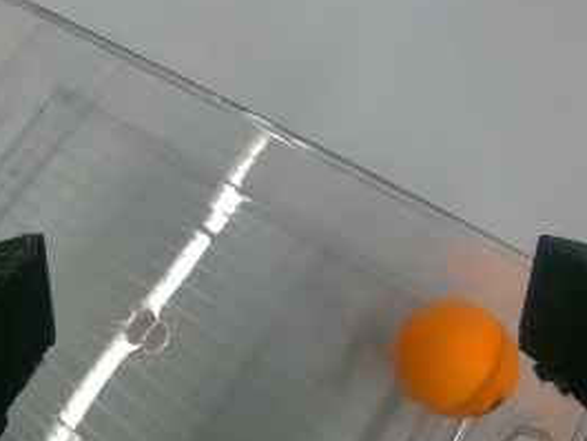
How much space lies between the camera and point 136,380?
204mm

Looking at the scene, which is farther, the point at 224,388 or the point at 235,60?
the point at 235,60

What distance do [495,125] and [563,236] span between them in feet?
0.190

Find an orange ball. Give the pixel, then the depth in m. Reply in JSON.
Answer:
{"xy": [452, 355], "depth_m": 0.166}

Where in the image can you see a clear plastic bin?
(107,286)

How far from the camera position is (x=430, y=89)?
24.2 centimetres

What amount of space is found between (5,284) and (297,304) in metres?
0.153

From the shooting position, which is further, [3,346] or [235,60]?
[235,60]

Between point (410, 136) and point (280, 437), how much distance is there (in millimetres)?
147

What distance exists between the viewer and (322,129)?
0.238 meters

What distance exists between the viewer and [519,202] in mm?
222

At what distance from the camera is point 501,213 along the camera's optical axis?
221 mm

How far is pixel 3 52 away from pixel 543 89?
29.2cm

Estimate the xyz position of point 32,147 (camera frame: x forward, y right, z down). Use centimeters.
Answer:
(24.3, -14.0, -3.9)

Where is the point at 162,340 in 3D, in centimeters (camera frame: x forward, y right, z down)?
(20.8, -5.8, 5.3)

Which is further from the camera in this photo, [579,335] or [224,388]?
[224,388]

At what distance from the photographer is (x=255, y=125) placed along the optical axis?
0.791 feet

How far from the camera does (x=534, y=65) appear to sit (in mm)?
243

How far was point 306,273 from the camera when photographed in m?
0.215
